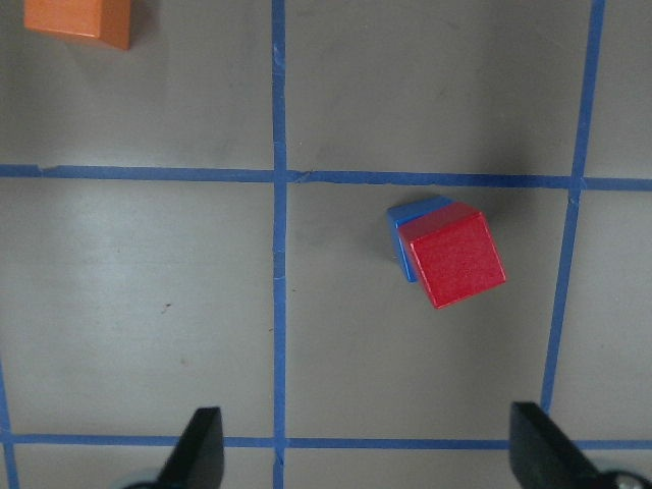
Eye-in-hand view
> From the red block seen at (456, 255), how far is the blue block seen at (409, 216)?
5.6 cm
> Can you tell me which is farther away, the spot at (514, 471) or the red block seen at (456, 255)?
the red block seen at (456, 255)
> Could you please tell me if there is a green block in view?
No
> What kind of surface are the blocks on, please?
A grey surface with blue grid lines
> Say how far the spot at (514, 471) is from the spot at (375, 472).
32.9 cm
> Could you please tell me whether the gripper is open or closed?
Open
